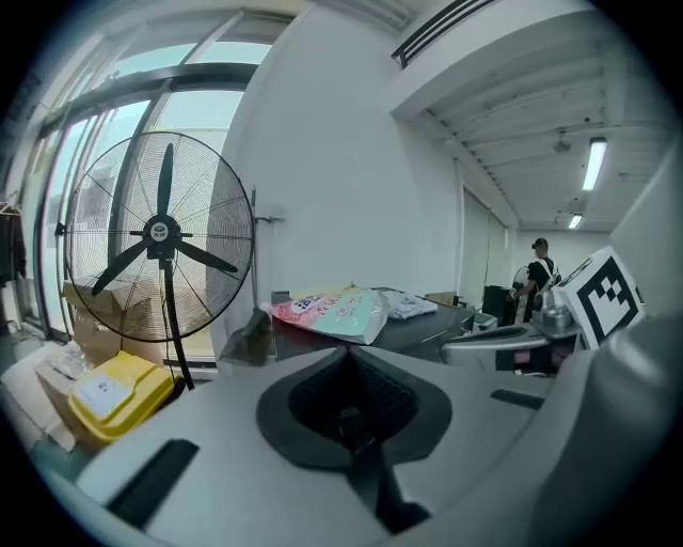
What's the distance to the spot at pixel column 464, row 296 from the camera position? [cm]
215.1 cm
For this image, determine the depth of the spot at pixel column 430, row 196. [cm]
135.9 cm
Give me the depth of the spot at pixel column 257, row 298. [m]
0.798 m
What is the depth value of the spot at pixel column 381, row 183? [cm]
108.5 cm
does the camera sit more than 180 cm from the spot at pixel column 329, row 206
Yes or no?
no
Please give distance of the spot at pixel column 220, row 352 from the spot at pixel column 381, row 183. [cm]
150.4 cm
